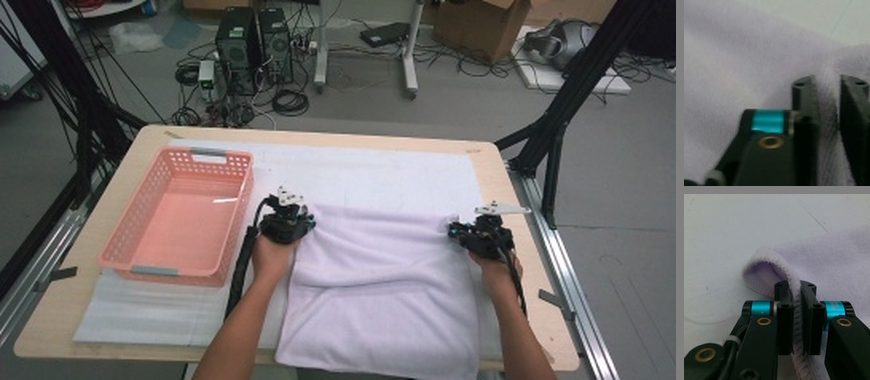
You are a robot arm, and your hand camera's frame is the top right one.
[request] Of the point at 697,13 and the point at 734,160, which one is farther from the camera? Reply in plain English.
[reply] Of the point at 734,160 and the point at 697,13, the more remote from the camera is the point at 697,13.
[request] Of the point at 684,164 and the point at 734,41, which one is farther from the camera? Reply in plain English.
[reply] Of the point at 734,41 and the point at 684,164, the more remote from the camera is the point at 734,41.
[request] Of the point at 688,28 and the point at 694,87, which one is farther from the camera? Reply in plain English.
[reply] Of the point at 694,87 and the point at 688,28, the more remote from the camera is the point at 688,28.
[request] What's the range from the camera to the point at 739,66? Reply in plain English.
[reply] The distance between the camera and the point at 739,66 comes out to 14.6 cm.
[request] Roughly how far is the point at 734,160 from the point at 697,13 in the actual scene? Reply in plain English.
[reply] distance from the point at 734,160 to the point at 697,13 is roughly 12.5 cm
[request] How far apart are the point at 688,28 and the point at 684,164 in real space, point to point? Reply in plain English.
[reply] Measured in 3D, the distance from the point at 688,28 to the point at 684,164 is 9.2 cm.
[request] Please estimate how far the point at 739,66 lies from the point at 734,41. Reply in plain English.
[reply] The real-world distance between the point at 739,66 and the point at 734,41 is approximately 2.0 cm.
